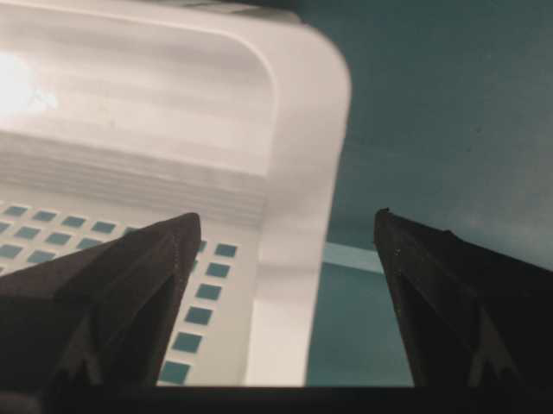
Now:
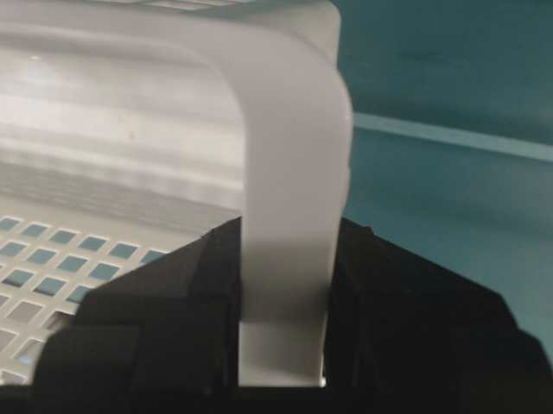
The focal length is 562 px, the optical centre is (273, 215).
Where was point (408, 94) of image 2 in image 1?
hidden
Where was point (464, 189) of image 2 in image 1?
[384, 335]
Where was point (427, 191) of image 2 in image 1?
[328, 338]
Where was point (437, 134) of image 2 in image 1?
[340, 258]
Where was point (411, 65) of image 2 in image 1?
hidden
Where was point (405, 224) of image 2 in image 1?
hidden
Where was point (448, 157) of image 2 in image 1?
[358, 291]
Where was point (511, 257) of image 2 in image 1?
out of view
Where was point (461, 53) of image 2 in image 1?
[375, 140]
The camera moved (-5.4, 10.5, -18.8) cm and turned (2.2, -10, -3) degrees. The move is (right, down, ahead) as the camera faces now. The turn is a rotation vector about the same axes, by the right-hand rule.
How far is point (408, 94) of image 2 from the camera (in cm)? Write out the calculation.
In image 1: hidden, so can't triangulate
Depth ≈ 46.3 cm
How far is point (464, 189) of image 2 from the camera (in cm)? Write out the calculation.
In image 1: (384, 335)
Lens distortion: small
Corrected for the turn = (384, 335) rotated by (-2.2, 10, 3) degrees = (485, 373)
Disparity in y = 373 - 189 = 184 px
Pixels from centre = 373 - 215 = 158 px
Depth = (focal length · move down - pixels from centre · move ahead) / disparity = (562 · 10.5 - 158 · (-18.8)) / 184 = (5901 - (-2970.4)) / 184 = 8871.4 / 184 = 48.2 cm
